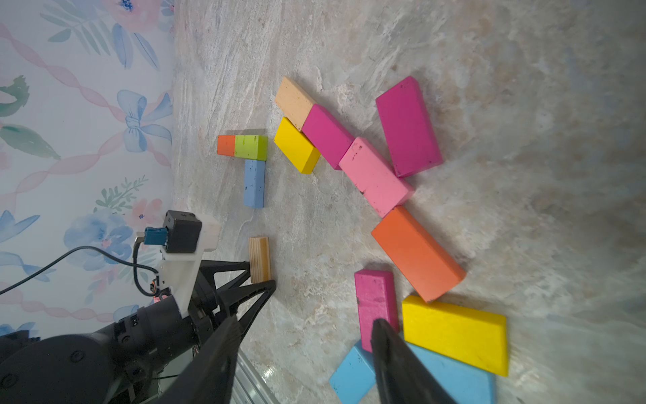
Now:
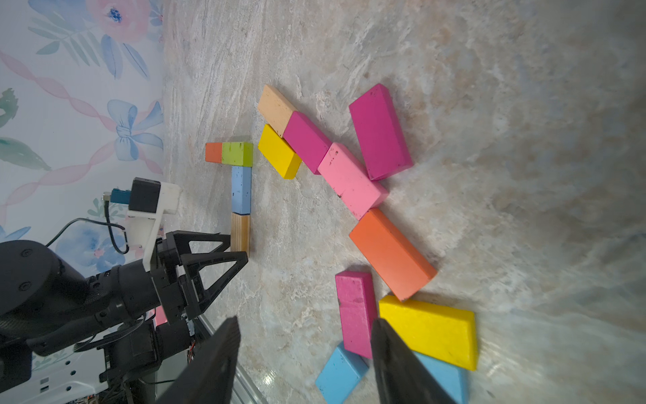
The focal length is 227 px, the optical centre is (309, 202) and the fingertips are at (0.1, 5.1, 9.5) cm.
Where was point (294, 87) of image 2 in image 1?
[314, 80]
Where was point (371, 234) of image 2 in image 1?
[395, 232]
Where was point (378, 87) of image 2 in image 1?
[408, 80]
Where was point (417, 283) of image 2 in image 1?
[444, 284]
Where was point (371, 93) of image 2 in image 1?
[401, 86]
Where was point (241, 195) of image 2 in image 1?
[254, 189]
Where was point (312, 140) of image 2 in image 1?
[333, 134]
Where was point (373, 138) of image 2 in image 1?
[401, 133]
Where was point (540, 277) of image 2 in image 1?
[583, 283]
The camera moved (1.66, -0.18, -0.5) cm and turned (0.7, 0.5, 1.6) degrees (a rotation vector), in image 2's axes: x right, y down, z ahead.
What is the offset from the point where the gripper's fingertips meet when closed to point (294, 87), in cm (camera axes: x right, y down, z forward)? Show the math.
Match in image 1: (314, 80)
Lens distortion: small
Without the rotation = (314, 80) rotated by (-0.7, -0.5, -1.6) degrees = (309, 83)
Shift in x = 309 − 294 = 15 px
Pixels from centre = 309 − 309 = 0 px
Depth = (focal length × move right − pixels from centre × move ahead) / shift = (227 × 1.66 − 0 × (-0.5)) / 15 = (376.82 − 0) / 15 = 376.82 / 15 = 25.1 cm
Right of the camera ≈ -1.6 cm
Down from the camera ≈ -11.8 cm
From the fingertips = (right, down, depth) − fingertips = (-1.6, -11.8, 25.1) − (0.1, 5.1, 9.5) = (-1.7, -16.9, 15.6) cm
If I closed now, would that point be between the fingertips? no
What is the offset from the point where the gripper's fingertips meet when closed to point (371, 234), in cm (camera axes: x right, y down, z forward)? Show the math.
Match in image 1: (395, 232)
Lens distortion: small
Without the rotation = (395, 232) rotated by (-0.7, -0.5, -1.6) degrees = (394, 232)
Shift in x = 394 − 371 = 23 px
Pixels from centre = 394 − 309 = 85 px
Depth = (focal length × move right − pixels from centre × move ahead) / shift = (227 × 1.66 − 85 × (-0.5)) / 23 = (376.82 − (-42.5)) / 23 = 419.32 / 23 = 18.2 cm
Right of the camera ≈ 5.1 cm
Down from the camera ≈ 2.4 cm
From the fingertips = (right, down, depth) − fingertips = (5.1, 2.4, 18.2) − (0.1, 5.1, 9.5) = (5.0, -2.7, 8.7) cm
If I closed now, would that point be between the fingertips? no
